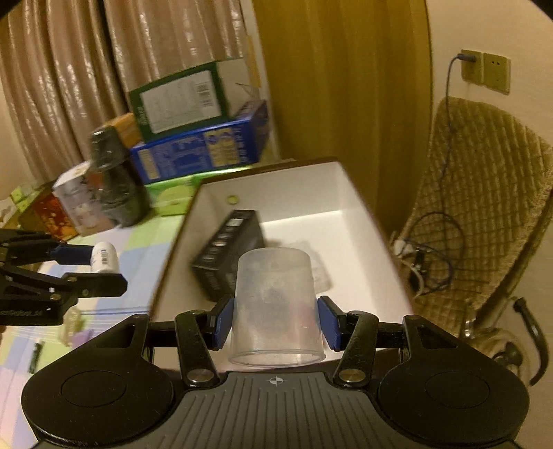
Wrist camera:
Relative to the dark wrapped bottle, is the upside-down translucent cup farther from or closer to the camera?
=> closer
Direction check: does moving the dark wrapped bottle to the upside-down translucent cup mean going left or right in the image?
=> right
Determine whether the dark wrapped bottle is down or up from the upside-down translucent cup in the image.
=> up
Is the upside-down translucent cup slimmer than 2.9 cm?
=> no
